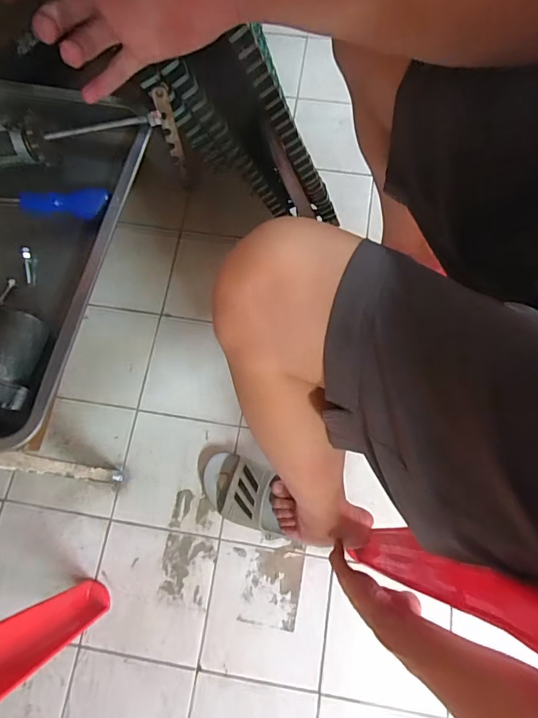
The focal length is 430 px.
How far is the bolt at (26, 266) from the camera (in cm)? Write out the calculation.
Edges: (24, 246), (31, 285)
True size ≈ 4.3 cm
Size in the image = √((31 − 24)² + (285 − 246)²) = 40 px
Depth = focal length × true size / size in the image = 430 × 4.3 / 40 = 46.2 cm
